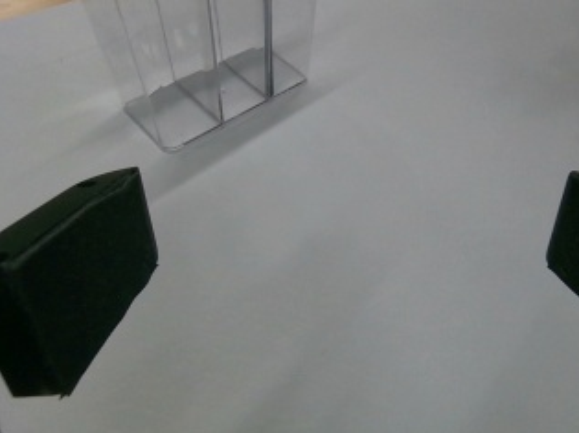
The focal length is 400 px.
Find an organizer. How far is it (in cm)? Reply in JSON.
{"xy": [206, 55], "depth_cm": 22.5}
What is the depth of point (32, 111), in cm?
26.2
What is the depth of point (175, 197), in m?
0.239
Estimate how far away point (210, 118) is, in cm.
26.3
